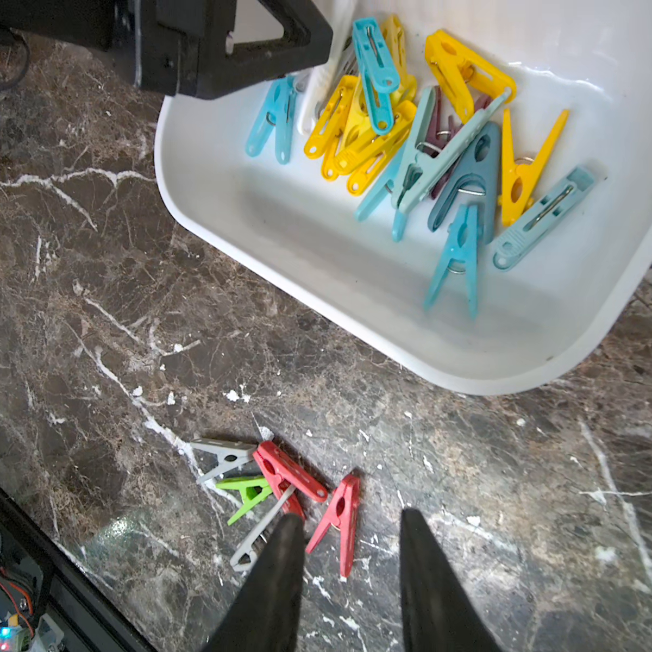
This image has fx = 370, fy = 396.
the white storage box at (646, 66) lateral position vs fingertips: right 4.7 inches
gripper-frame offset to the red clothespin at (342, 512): left 0.2 inches; down 4.2 inches; forward 3.5 inches
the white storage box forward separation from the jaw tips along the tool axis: 4.6 inches
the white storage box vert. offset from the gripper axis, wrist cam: up 4.3 inches
